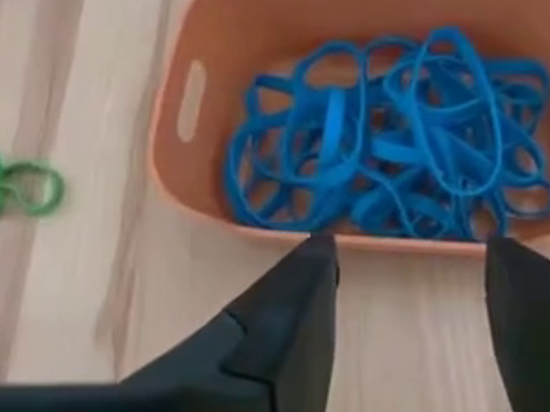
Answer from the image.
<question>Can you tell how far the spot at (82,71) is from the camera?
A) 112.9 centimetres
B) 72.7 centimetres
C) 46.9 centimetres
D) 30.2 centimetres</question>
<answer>D</answer>
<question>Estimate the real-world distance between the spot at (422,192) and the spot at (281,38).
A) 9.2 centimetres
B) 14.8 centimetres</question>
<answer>A</answer>
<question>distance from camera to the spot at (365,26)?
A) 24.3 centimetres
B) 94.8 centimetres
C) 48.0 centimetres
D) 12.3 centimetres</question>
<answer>A</answer>
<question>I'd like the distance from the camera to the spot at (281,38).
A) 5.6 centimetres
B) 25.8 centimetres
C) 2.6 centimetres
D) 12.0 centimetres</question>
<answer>B</answer>
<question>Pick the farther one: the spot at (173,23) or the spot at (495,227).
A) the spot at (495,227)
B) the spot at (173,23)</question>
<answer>B</answer>
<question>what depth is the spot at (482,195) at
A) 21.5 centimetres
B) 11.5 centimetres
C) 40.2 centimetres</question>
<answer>A</answer>
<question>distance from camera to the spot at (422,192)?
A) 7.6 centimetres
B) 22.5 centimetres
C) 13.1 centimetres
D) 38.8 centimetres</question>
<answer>B</answer>
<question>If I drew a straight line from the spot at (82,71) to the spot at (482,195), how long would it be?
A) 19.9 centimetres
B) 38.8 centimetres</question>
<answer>A</answer>
